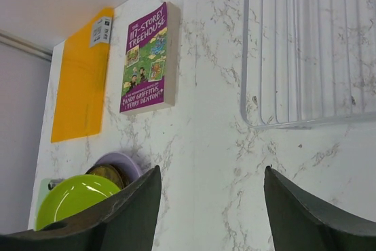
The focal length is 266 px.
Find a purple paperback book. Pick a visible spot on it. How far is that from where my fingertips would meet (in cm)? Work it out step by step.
Where the fingertips would meet: pixel (212, 174), depth ≈ 14.9 cm
Purple paperback book: pixel (146, 58), depth ≈ 50.9 cm
Ahead = object depth − fingertip depth = 50.9 − 14.9 = 36.0 cm
Right of the fingertips ≈ -13.2 cm
Down from the fingertips ≈ -17.1 cm
Total distance = √(ahead² + right² + down²) = √(36.0² + (-13.2)² + (-17.1)²) = 42.0 cm
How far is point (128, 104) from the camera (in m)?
0.518
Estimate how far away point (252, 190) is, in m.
0.365
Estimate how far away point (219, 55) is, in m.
0.440
